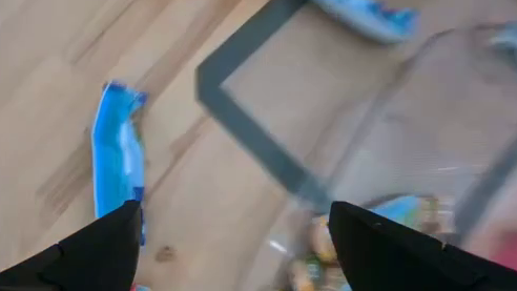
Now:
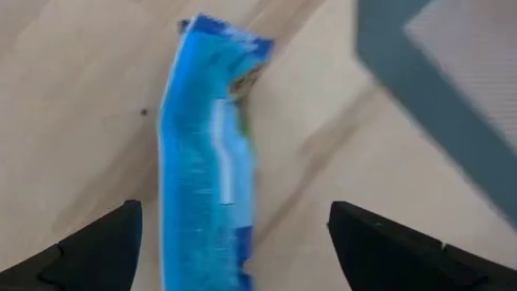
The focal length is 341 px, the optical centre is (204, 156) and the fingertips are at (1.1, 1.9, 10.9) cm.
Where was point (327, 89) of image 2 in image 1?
[182, 116]
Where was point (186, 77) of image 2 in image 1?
[105, 113]
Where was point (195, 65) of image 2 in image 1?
[110, 107]
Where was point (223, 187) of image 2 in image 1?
[127, 167]
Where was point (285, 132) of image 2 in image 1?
[161, 138]
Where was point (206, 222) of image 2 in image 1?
[118, 185]
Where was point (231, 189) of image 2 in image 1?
[131, 168]
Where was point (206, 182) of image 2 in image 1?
[118, 165]
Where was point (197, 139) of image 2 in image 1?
[113, 144]
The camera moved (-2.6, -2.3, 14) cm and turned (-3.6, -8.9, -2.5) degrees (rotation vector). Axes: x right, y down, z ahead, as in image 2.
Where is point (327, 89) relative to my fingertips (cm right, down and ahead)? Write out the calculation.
Match in image 1: (182, 116)
Lens distortion: small
Corrected for the turn = (182, 116) rotated by (3.6, 8.9, 2.5) degrees = (237, 94)
Parallax in x = 237 − 327 = -90 px
Pixels from centre = 237 − 204 = 33 px
Depth = (focal length × move right − pixels from centre × move ahead) ÷ parallax = (341 × (-2.6) − 33 × 14) ÷ (-90) = (-886.6 − 462) ÷ (-90) = -1348.6 ÷ (-90) = 15.0 cm
Right of the camera = (x − centre x) × depth ÷ focal length = (327 − 204) × 15.0 ÷ 341 = 5.4 cm
Down from the camera = (y − centre y) × depth ÷ focal length = (89 − 156) × 15.0 ÷ 341 = -2.9 cm
Offset = (right, down, depth) − fingertips = (5.4, -2.9, 15.0) − (1.1, 1.9, 10.9) = (4.3, -4.8, 4.1) cm
Between the fingers? no
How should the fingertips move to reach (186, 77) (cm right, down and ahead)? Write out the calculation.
Match in image 1: (105, 113)
Lens distortion: small
Corrected for the turn = (105, 113) rotated by (3.6, 8.9, 2.5) degrees = (162, 90)
Parallax in x = 162 − 186 = -24 px
Pixels from centre = 162 − 204 = -42 px
Depth = (focal length × move right − pixels from centre × move ahead) ÷ parallax = (341 × (-2.6) − (-42) × 14) ÷ (-24) = (-886.6 − (-588)) ÷ (-24) = -298.6 ÷ (-24) = 12.4 cm
Right of the camera = (x − centre x) × depth ÷ focal length = (186 − 204) × 12.4 ÷ 341 = -0.7 cm
Down from the camera = (y − centre y) × depth ÷ focal length = (77 − 156) × 12.4 ÷ 341 = -2.9 cm
Offset = (right, down, depth) − fingertips = (-0.7, -2.9, 12.4) − (1.1, 1.9, 10.9) = (-1.8, -4.8, 1.5) cm
Between the fingers? no
